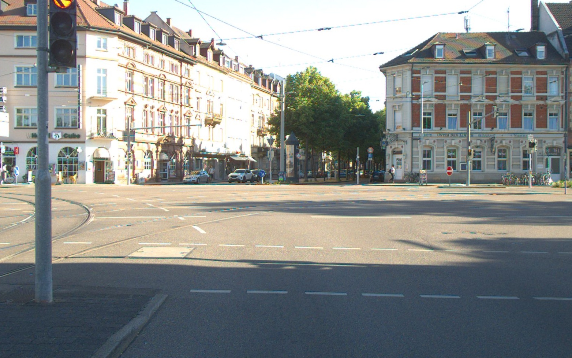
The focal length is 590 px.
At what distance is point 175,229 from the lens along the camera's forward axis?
43.0 ft

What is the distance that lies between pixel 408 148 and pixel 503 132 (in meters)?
9.47

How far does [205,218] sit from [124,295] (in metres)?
8.88

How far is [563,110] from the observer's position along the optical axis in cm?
5795

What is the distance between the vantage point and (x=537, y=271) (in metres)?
8.81

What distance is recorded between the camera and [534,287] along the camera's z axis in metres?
7.57

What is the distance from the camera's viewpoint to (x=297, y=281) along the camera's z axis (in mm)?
7619

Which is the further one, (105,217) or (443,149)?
(443,149)

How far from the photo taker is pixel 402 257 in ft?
31.9

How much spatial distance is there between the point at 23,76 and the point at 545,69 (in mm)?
51007

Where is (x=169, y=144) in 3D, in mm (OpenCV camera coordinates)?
(-13729, -3812, 69640)

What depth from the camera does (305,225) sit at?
14.5 m

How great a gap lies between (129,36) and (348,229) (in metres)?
52.0

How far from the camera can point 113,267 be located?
823 cm

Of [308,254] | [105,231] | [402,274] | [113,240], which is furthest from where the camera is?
[105,231]

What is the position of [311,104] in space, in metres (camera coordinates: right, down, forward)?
(2.97, -8.20, 68.43)

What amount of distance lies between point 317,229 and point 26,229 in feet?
21.1

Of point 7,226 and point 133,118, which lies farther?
point 133,118

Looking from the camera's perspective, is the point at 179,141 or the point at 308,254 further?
the point at 179,141

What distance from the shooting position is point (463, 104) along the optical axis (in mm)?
57807

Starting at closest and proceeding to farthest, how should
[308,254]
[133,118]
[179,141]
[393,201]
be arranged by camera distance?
[308,254] → [393,201] → [133,118] → [179,141]

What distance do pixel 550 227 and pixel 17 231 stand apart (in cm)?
1259

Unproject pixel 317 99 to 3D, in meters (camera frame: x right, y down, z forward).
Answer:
(3.71, -8.98, 69.92)
